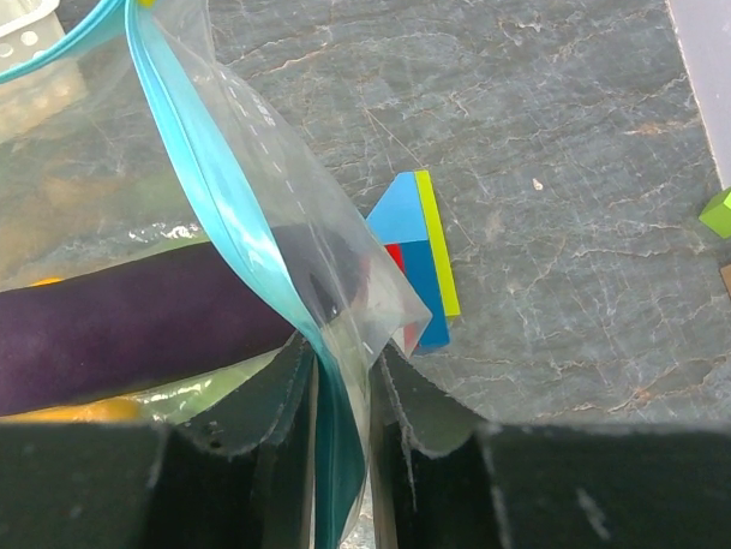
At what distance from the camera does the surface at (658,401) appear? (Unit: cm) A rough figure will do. Around 34 cm.
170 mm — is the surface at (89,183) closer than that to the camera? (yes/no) no
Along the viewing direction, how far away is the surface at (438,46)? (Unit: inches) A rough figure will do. Around 16 in.
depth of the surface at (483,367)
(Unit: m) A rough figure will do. It's roughly 0.33 m from the lens.
